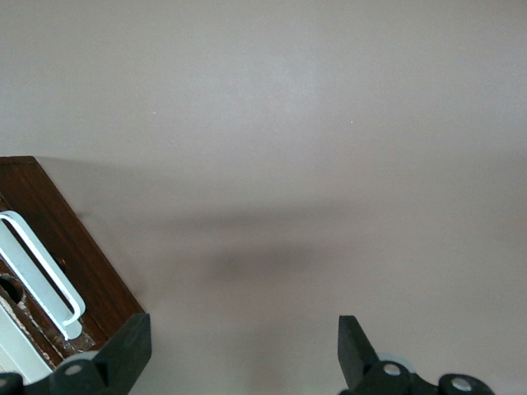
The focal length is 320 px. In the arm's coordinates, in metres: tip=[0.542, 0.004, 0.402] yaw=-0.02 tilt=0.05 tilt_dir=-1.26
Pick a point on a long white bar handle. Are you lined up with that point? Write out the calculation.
Long white bar handle: pixel (13, 254)
Where the gripper would land: (253, 182)
Gap right in the image ≈ -0.299 m
Gap up in the image ≈ -0.061 m
Image right, in the arm's axes = (cos(yaw), sin(yaw)) = (cos(-0.02), sin(-0.02)) = (1.000, -0.020)
Image up, in the arm's axes = (-sin(yaw), cos(yaw)) = (0.020, 1.000)
Move = gap right × image right + gap up × image up = -0.299 × (1.000, -0.020) + (-0.061) × (0.020, 1.000) = (-0.300, -0.055) m
Target = tip + move = (0.542, 0.004) + (-0.300, -0.055) = (0.242, -0.051) m
Distance to move = √((-0.300)² + (-0.055)²) = 0.305 m
Lined up (within 0.02 m)? 0.305 ≥ 0.02, so no
